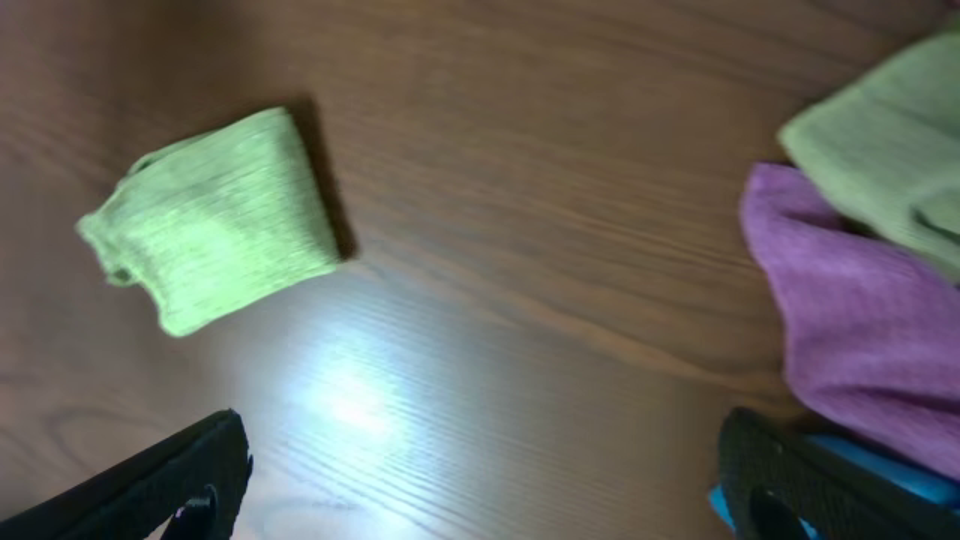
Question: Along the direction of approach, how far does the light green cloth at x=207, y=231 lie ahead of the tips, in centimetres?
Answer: 23.7 centimetres

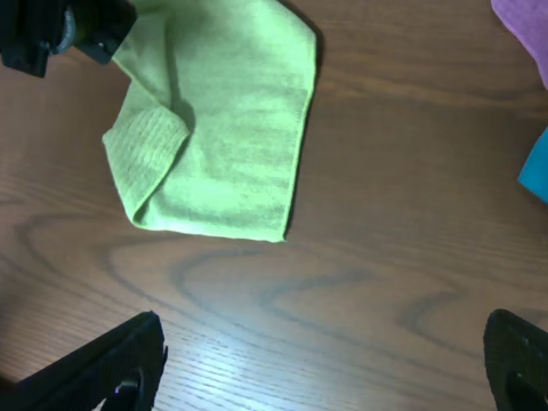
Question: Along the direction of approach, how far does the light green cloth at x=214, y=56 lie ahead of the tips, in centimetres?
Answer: 39.4 centimetres

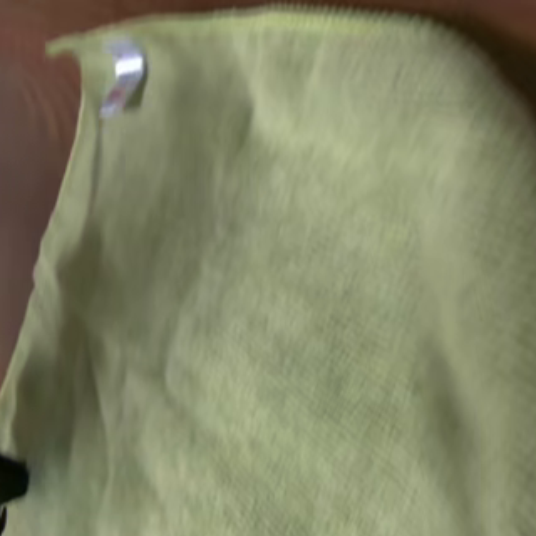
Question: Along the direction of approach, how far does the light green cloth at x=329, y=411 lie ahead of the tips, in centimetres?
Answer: 4.1 centimetres

